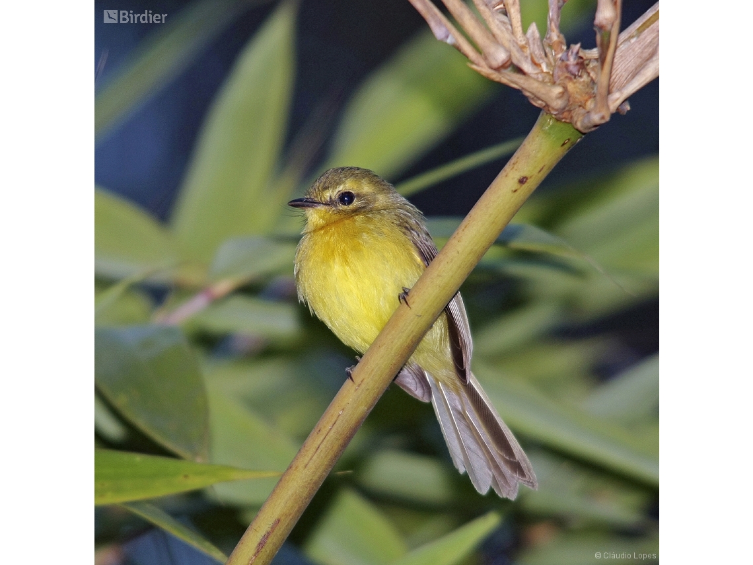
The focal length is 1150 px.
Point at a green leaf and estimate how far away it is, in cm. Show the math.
Position in the image: (156, 476)
Endpoints: (94, 478), (278, 473)
Span in pixels = sqrt((278 - 94)^2 + (478 - 473)^2) = 184 px
Actual span: about 4.1 cm
Distance from the camera = focal length * actual span / span in pixels = 1150 * 4.1 / 184 = 25.6 cm
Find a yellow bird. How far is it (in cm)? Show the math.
Position in the image: (374, 286)
Endpoints: (317, 180), (516, 494)
Span in pixels = sqrt((516 - 317)^2 + (494 - 180)^2) = 372 px
Actual span: about 10.3 cm
Distance from the camera = focal length * actual span / span in pixels = 1150 * 10.3 / 372 = 31.8 cm
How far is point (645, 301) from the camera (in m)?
0.35
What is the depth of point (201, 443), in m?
0.29
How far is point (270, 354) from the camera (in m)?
0.37
